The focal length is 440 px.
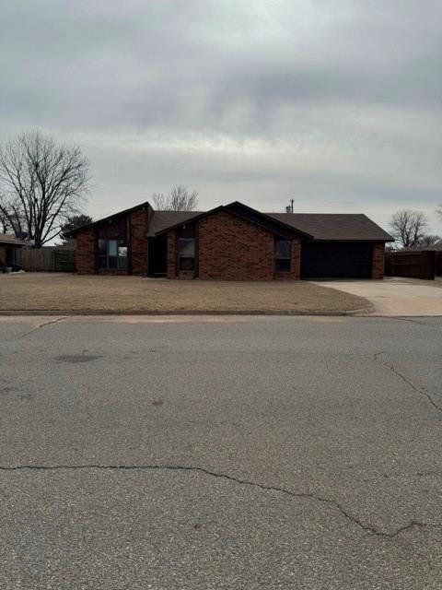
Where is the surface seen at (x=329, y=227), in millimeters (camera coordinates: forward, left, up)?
(29141, -7211, 4510)

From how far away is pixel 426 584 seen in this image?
2092 mm

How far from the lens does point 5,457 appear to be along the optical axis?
10.8 feet

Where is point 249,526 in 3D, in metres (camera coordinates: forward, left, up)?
(2.51, -0.16, -1.33)

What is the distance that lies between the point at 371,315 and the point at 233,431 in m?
9.09

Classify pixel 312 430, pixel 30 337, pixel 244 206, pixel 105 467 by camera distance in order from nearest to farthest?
pixel 105 467
pixel 312 430
pixel 30 337
pixel 244 206

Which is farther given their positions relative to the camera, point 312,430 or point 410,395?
point 410,395

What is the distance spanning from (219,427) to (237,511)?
50.3 inches

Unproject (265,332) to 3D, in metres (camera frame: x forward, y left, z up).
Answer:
(9.05, -0.92, -0.77)

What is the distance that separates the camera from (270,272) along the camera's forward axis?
24297mm

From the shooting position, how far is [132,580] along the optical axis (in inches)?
82.4

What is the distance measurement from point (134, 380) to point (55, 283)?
15.4 metres

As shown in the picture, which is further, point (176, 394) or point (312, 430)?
point (176, 394)

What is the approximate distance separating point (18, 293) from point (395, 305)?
12300 millimetres

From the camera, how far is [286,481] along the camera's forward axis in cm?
301

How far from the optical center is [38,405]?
176 inches

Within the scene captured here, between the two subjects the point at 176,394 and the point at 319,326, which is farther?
the point at 319,326

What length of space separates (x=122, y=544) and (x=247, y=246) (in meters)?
22.3

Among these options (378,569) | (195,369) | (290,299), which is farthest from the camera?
(290,299)

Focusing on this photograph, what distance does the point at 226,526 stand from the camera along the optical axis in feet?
8.24

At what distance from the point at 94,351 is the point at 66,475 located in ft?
13.5

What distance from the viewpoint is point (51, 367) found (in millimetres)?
6008

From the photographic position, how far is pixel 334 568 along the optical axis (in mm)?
2193
